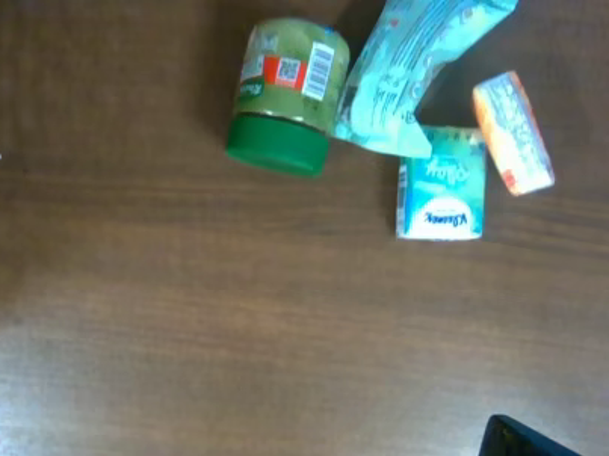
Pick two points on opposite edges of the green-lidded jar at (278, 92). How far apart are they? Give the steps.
Real size ≈ 6.3 cm
Endpoints: (239, 84), (336, 106)
Apparent size = √((336 - 239)² + (106 - 84)²) = 99 px
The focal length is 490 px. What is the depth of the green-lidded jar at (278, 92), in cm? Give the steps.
Depth = focal length × real size / apparent size = 490 × 6.3 / 99 = 31.2 cm
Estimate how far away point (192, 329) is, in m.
0.378
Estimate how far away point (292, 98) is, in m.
0.295
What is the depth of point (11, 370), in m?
0.391
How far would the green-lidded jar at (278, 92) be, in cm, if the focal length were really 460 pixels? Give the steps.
Depth = focal length × real size / apparent size = 460 × 6.3 / 99 = 29.3 cm
